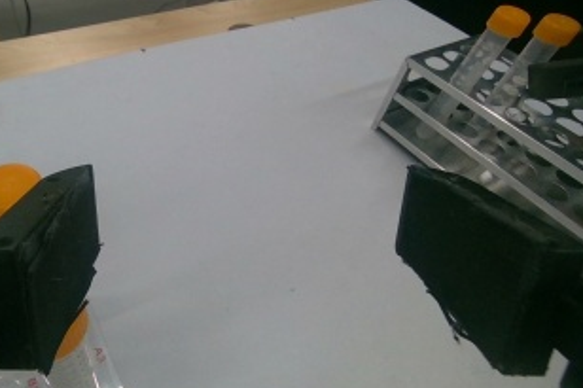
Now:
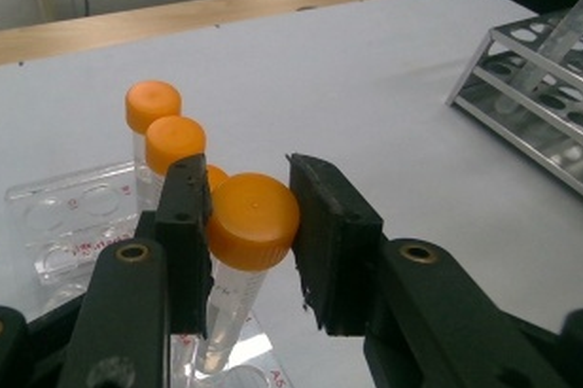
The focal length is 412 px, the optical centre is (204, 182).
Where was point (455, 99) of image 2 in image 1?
[379, 124]
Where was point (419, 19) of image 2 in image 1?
[348, 37]
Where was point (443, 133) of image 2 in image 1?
[368, 160]
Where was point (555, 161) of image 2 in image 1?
hidden
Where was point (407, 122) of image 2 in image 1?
[333, 149]
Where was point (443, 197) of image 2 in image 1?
[366, 231]
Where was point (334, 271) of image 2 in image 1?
on the gripper
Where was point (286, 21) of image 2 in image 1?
[216, 43]
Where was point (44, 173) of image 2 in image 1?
out of view
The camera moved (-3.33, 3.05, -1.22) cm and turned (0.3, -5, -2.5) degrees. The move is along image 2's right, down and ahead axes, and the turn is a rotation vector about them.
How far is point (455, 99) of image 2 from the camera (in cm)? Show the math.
In image 1: (379, 124)
Lens distortion: small
Without the rotation = (379, 124) rotated by (-0.3, 5, 2.5) degrees = (426, 133)
Parallax in y = 133 − 99 = 34 px
Pixels from centre = 133 − 182 = -49 px
Depth = (focal length × move down − pixels from centre × move ahead) ÷ parallax = (412 × 3.05 − (-49) × (-1.22)) ÷ 34 = (1256.6 − 59.78) ÷ 34 = 1196.82 ÷ 34 = 35.2 cm
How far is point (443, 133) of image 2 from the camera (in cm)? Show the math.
In image 1: (368, 160)
Lens distortion: small
Without the rotation = (368, 160) rotated by (-0.3, 5, 2.5) degrees = (412, 170)
Parallax in y = 170 − 133 = 37 px
Pixels from centre = 170 − 182 = -12 px
Depth = (focal length × move down − pixels from centre × move ahead) ÷ parallax = (412 × 3.05 − (-12) × (-1.22)) ÷ 37 = (1256.6 − 14.64) ÷ 37 = 1241.96 ÷ 37 = 33.6 cm
